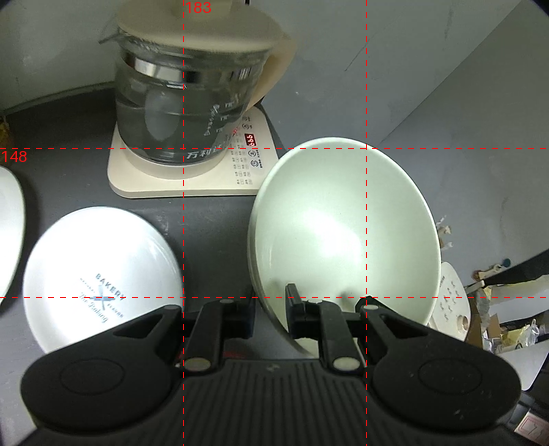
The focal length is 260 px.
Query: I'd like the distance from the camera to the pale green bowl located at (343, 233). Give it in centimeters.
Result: 19.1 centimeters, roughly.
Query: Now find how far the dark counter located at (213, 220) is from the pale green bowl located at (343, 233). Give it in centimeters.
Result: 16.4 centimeters
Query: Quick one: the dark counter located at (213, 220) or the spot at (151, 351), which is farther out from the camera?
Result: I think the dark counter located at (213, 220).
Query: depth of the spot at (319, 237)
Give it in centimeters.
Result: It's 18.5 centimeters away.
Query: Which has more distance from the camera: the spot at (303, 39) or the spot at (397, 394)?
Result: The farther one is the spot at (303, 39).
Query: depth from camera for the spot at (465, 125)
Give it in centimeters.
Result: I'd say 52.9 centimeters.
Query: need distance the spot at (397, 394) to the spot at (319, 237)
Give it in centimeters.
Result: The distance is about 14.5 centimeters.
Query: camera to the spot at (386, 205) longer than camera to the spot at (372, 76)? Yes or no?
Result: No.
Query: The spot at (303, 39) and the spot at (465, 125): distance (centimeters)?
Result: That's roughly 54.4 centimeters.
